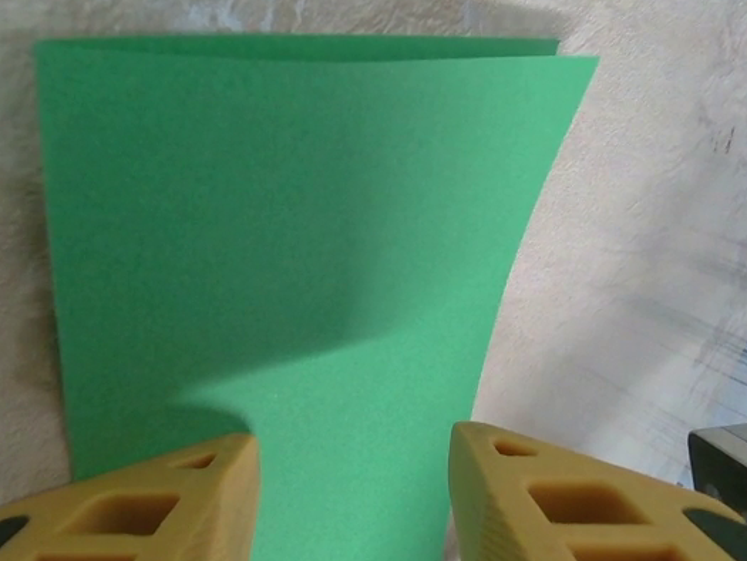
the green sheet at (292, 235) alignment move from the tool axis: left by 1 centimeter, up by 4 centimeters
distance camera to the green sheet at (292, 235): 8 centimeters
